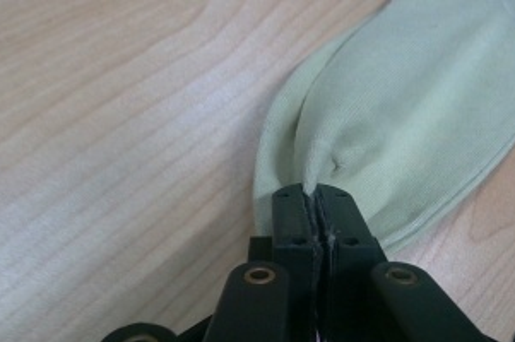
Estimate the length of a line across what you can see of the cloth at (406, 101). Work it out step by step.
Real size: about 7.2 cm
Opposite edges: (342, 34), (480, 180)
Size in pixels = sqrt((480 - 342)^2 + (180 - 34)^2) = 201 px
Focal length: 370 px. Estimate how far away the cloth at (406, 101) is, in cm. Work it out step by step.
Distance from the camera = focal length * real size / size in pixels = 370 * 7.2 / 201 = 13.3 cm
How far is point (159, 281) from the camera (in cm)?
10.5
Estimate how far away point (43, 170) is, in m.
0.107
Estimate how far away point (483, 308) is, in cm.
12.5
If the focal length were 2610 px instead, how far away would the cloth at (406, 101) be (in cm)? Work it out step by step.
Distance from the camera = focal length * real size / size in pixels = 2610 * 7.2 / 201 = 93.5 cm
